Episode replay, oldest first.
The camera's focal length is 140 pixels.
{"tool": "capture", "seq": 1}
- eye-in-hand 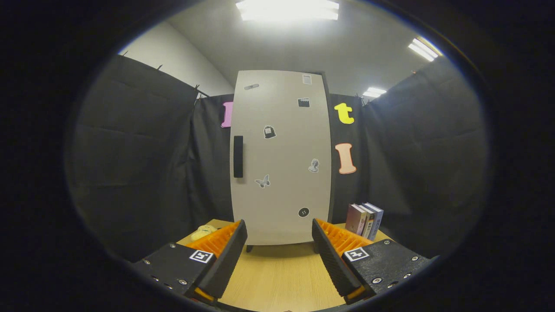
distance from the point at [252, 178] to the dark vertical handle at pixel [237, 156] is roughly 9 cm
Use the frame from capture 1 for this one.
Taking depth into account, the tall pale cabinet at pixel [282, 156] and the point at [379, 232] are 80 cm apart.
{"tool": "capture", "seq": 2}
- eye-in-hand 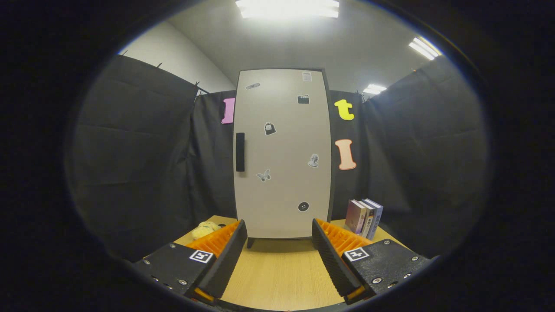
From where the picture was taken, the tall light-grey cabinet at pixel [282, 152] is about 50 cm away.
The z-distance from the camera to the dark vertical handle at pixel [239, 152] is 49 cm.
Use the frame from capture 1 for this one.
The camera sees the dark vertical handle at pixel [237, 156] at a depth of 43 cm.
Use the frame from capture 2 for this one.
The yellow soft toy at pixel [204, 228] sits 58 cm from the camera.
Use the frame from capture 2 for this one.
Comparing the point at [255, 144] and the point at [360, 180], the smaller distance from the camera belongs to the point at [255, 144].
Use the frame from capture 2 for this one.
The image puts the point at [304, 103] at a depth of 51 cm.
